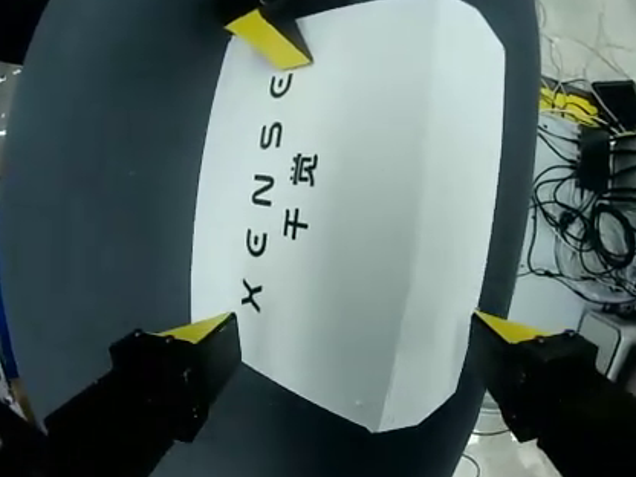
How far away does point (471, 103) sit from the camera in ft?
0.397

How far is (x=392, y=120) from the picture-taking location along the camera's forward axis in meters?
0.119

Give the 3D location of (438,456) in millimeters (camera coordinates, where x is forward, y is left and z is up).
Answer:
(221, -97, -195)

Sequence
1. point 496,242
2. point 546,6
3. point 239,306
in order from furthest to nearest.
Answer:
point 546,6
point 496,242
point 239,306

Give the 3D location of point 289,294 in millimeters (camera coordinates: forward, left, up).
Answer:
(151, 14, -26)

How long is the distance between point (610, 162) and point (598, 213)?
0.172 metres

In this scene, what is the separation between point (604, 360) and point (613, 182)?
0.541m

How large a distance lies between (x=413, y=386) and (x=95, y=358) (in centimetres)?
35.8

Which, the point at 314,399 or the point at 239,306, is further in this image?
the point at 239,306

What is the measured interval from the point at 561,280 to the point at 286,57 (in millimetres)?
993

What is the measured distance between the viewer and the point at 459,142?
0.120m

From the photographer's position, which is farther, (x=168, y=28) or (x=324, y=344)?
(x=168, y=28)

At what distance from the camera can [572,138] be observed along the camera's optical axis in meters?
0.712

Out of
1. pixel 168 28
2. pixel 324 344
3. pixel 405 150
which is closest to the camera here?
pixel 405 150

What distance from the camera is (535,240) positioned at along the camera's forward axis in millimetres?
769

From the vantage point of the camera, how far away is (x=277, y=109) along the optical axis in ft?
0.502

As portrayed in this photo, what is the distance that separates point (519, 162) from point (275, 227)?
0.167m

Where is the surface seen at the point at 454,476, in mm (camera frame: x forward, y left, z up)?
(986, -525, -1020)

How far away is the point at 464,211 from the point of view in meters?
0.127

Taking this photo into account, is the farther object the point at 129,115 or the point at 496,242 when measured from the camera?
the point at 129,115

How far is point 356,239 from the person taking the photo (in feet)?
0.426

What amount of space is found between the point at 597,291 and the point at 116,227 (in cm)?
114.0

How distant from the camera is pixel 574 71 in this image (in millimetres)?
747
